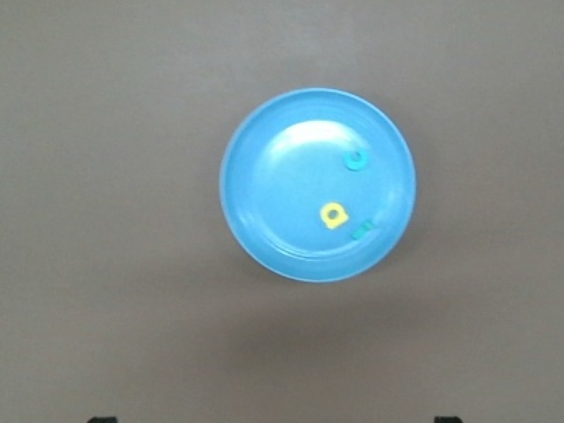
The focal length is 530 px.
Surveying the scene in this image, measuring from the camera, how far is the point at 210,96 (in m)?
0.56

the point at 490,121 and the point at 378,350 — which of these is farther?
the point at 378,350

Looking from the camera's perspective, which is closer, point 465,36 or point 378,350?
point 465,36

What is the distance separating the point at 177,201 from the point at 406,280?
10.31 inches

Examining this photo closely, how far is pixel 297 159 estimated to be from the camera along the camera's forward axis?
1.827ft

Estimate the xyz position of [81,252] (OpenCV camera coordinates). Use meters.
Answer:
(-0.215, 0.044, 0.583)

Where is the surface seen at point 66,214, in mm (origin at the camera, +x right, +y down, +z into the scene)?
(-229, 4, 578)

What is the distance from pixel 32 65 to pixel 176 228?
0.22m

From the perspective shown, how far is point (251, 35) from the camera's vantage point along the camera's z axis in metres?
0.55

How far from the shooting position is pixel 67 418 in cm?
61.1

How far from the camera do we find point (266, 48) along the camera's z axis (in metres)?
0.55

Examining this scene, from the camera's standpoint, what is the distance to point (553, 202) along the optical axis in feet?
1.83

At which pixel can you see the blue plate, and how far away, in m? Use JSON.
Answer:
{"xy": [280, 187], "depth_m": 0.561}

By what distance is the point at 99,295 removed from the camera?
23.21 inches

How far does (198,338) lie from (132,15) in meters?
0.34

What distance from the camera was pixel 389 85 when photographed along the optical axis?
0.55m

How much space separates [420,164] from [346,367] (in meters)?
0.24
